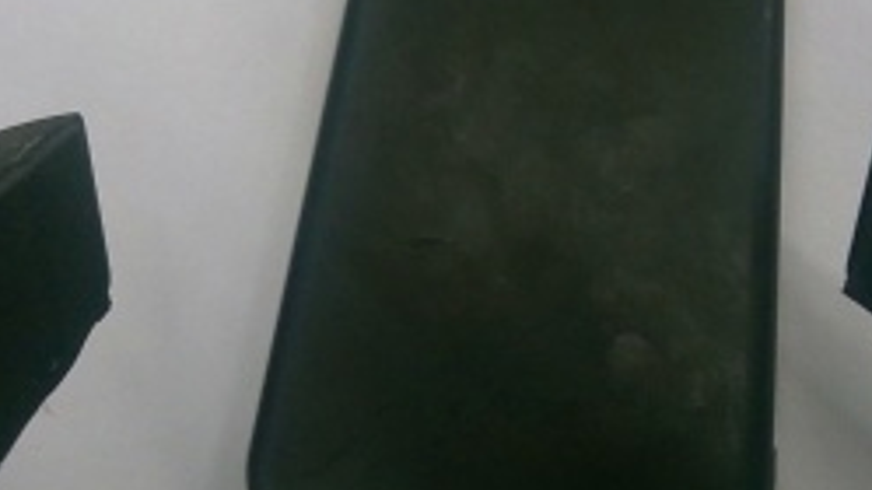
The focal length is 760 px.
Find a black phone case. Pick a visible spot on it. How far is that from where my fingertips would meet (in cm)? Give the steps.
Where the fingertips would meet: at (482, 197), depth ~ 11.2 cm
Black phone case: at (520, 407), depth ~ 11.4 cm
Ahead = object depth - fingertip depth = 11.4 - 11.2 = 0.2 cm
Right of the fingertips ~ 0.6 cm
Down from the fingertips ~ 3.2 cm
Straight-line distance = sqrt(ahead**2 + right**2 + down**2) = sqrt(0.2**2 + 0.6**2 + 3.2**2) = 3.3 cm
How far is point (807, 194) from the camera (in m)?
0.125
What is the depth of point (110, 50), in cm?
16.3
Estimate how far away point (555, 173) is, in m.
0.125
